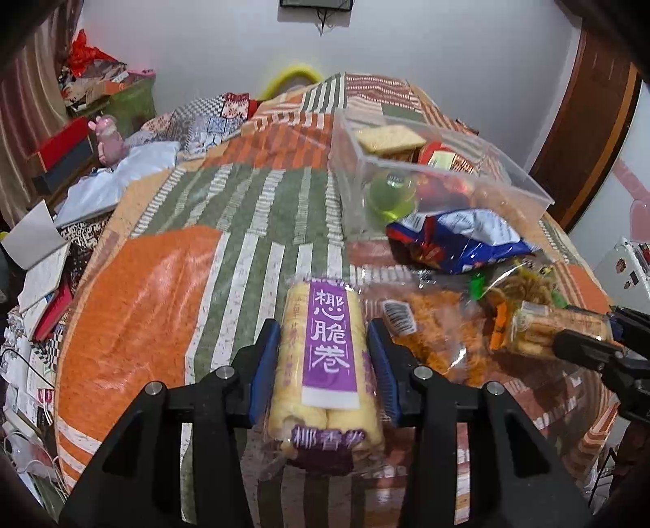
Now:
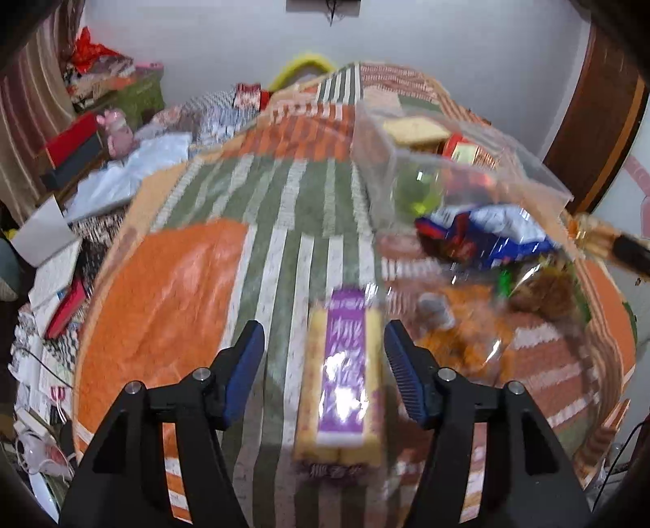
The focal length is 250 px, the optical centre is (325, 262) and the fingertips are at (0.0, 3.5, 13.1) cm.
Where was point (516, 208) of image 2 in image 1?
[489, 211]
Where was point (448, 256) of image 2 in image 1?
[418, 261]
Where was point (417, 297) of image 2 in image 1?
[381, 304]
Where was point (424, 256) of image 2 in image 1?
[394, 262]
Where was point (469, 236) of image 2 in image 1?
[438, 239]
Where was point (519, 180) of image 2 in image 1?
[499, 186]
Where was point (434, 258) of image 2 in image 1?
[404, 264]
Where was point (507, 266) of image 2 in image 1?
[480, 270]
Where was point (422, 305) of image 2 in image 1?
[386, 311]
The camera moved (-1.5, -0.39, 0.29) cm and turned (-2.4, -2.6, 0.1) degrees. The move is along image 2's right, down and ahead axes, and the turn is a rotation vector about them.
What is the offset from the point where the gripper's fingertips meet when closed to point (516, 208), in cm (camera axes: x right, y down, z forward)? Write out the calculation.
Same point in image 1: (489, 211)
Lens distortion: too large to triangulate
Depth ≈ 15.4 cm
Right of the camera ≈ 15.3 cm
Down from the camera ≈ -4.3 cm
Offset = (right, down, depth) − fingertips = (15.3, -4.3, 15.4) − (0.0, 3.5, 13.1) = (15.3, -7.8, 2.3) cm
Between the fingers? no
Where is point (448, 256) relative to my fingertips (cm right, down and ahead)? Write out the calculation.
Same point in image 1: (418, 261)
Lens distortion: too large to triangulate
Depth ≈ 18.7 cm
Right of the camera ≈ 10.0 cm
Down from the camera ≈ -0.4 cm
Offset = (right, down, depth) − fingertips = (10.0, -0.4, 18.7) − (0.0, 3.5, 13.1) = (10.0, -3.9, 5.6) cm
Between the fingers? no
